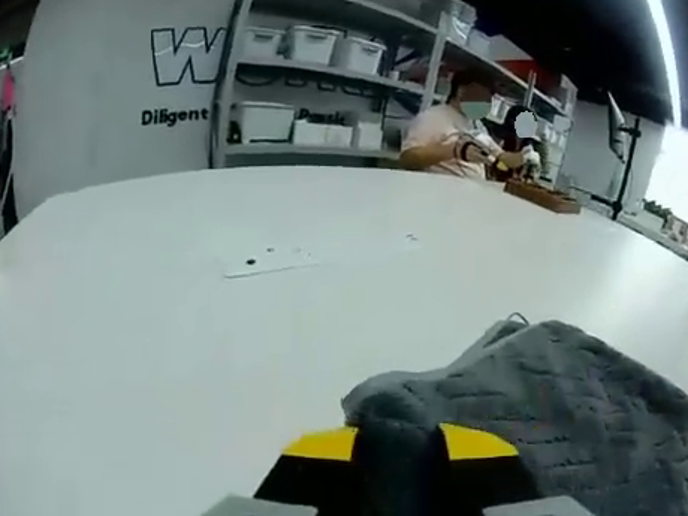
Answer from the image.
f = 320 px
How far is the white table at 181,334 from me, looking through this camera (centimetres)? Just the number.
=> 20
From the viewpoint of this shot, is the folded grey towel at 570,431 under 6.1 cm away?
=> No.
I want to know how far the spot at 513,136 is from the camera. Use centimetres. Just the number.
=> 172
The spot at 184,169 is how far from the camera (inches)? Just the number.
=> 85
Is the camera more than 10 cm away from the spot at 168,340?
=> Yes.
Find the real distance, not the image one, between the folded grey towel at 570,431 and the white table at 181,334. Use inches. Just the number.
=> 10
